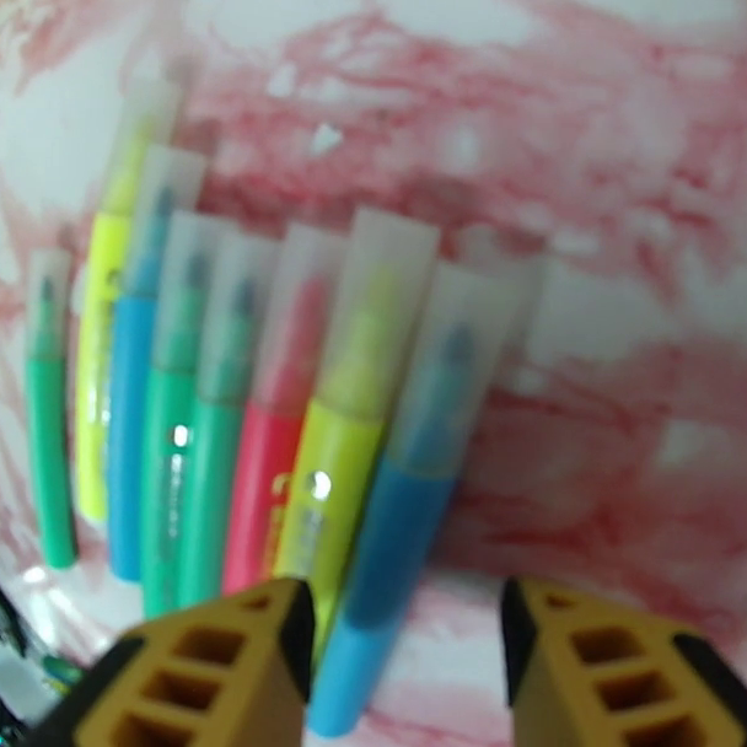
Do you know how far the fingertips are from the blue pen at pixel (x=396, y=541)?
1.5 centimetres.
